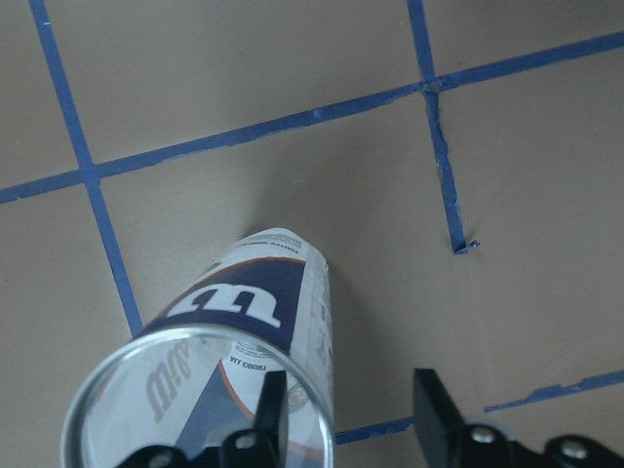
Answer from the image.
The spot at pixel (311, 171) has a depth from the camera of 0.316 metres.
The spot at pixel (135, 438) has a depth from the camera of 0.170 metres.
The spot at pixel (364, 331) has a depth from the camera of 0.334 metres.
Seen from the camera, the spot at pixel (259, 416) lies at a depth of 0.125 metres.
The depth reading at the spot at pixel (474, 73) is 0.303 metres.
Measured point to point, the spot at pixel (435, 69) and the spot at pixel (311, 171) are 0.108 metres apart.
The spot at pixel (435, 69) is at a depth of 0.304 metres.
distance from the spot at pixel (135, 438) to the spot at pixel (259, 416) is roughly 0.074 metres
